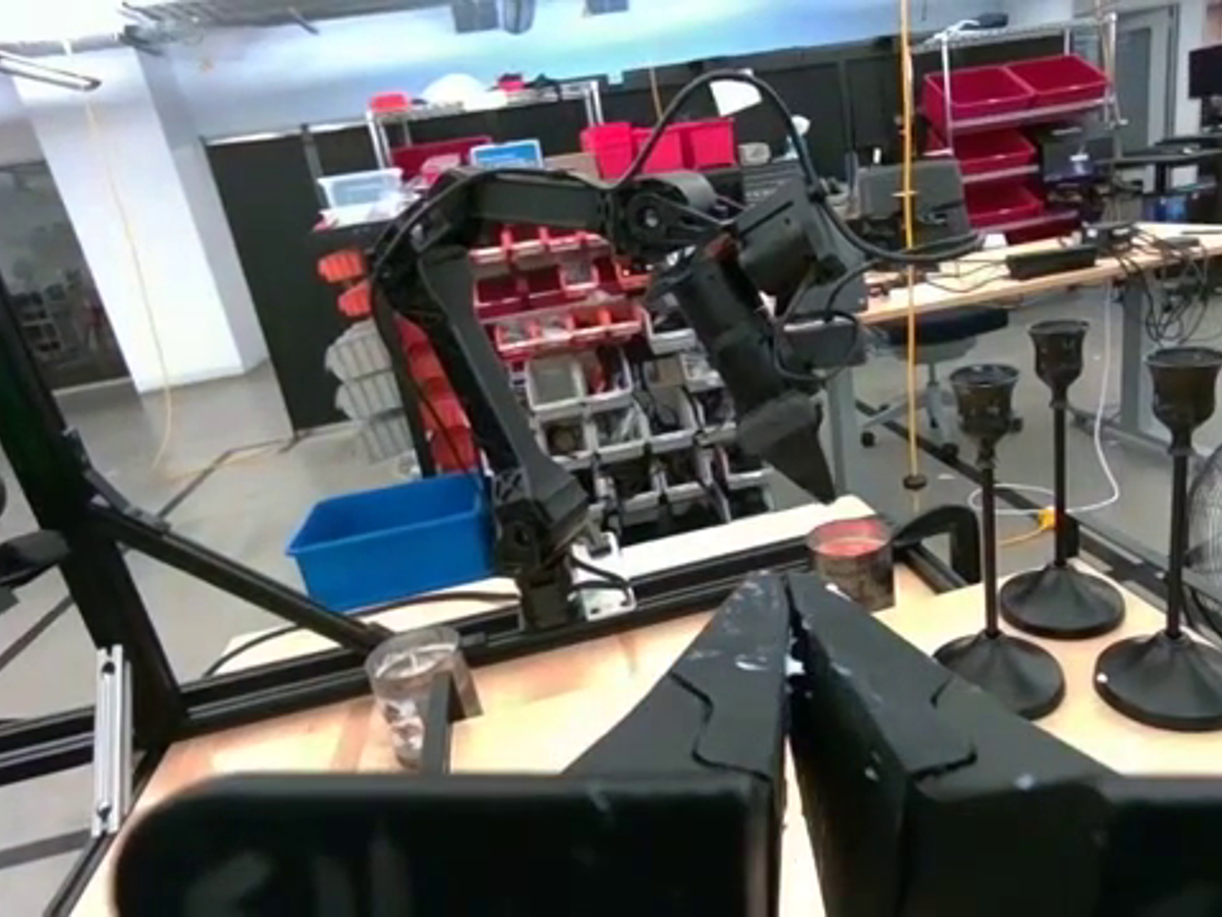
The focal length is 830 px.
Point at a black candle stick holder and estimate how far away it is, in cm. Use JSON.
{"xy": [1169, 678], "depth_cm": 39.0}
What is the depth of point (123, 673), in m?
0.71
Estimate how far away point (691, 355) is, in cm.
245.4
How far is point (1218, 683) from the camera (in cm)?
38.7
